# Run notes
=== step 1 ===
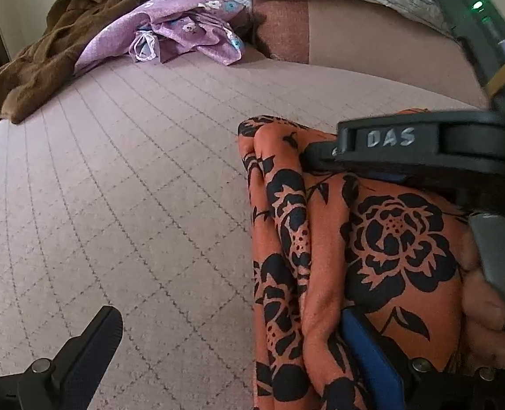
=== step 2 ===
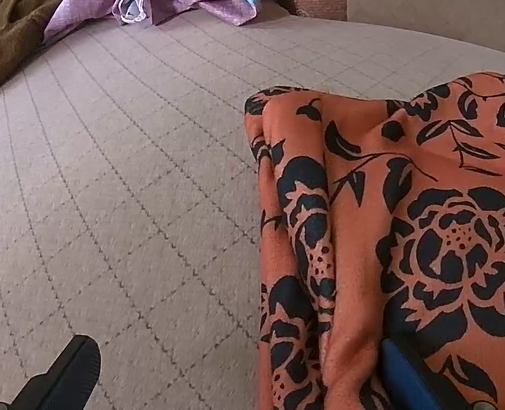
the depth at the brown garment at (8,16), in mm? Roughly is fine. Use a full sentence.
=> From the viewpoint of this photo, the brown garment at (8,16) is 357 millimetres away.
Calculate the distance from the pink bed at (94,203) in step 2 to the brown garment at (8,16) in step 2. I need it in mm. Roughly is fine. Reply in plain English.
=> Straight-line distance, the pink bed at (94,203) in step 2 to the brown garment at (8,16) in step 2: 407 millimetres.
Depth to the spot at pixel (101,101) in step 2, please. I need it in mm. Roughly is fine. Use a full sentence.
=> The spot at pixel (101,101) in step 2 sits 291 millimetres from the camera.
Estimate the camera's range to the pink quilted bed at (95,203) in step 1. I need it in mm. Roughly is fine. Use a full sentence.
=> The pink quilted bed at (95,203) in step 1 has a depth from the camera of 198 millimetres.
